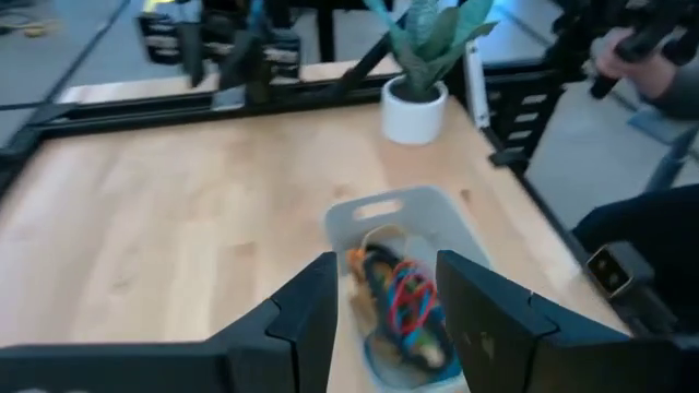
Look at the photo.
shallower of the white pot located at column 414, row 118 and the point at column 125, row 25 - the white pot located at column 414, row 118
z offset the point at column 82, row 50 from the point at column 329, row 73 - 75.9 inches
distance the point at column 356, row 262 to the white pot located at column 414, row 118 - 10.4 inches
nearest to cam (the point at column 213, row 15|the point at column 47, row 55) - the point at column 213, row 15
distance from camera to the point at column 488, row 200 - 18.9 inches
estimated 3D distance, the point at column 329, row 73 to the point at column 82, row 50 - 114.5 inches
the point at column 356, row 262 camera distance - 14.3 inches
